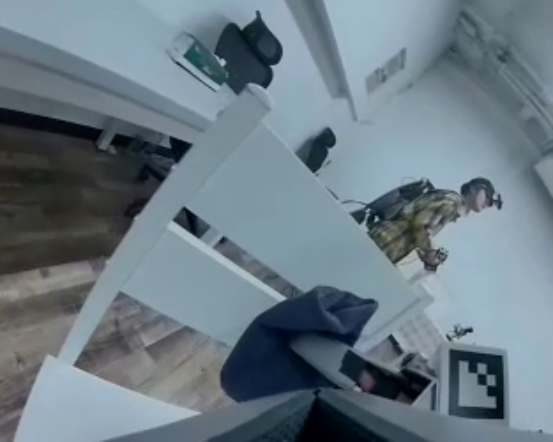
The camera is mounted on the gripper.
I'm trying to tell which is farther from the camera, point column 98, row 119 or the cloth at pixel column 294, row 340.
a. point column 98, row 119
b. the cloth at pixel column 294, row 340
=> a. point column 98, row 119
